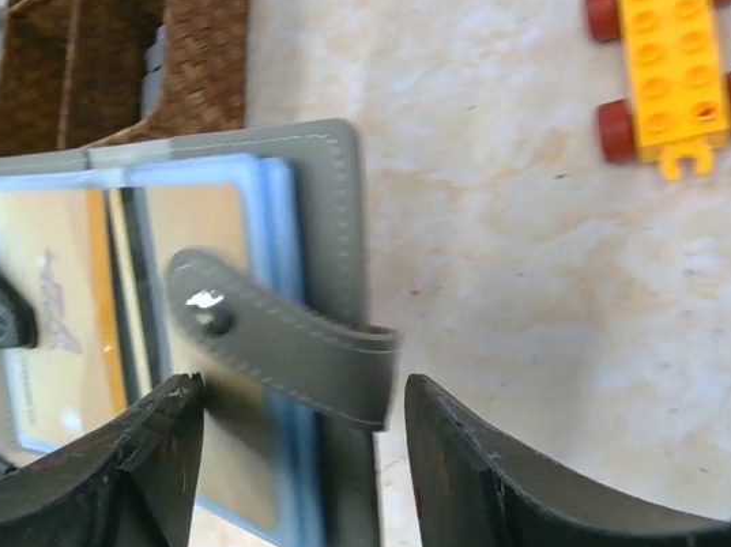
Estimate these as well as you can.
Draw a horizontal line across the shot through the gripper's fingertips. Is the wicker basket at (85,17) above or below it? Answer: In the shot, the wicker basket at (85,17) is above the gripper's fingertips.
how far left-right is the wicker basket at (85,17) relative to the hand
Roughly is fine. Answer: 16cm left to line up with the wicker basket at (85,17).
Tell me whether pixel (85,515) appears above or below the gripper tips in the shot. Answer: In the shot, pixel (85,515) is below the gripper tips.
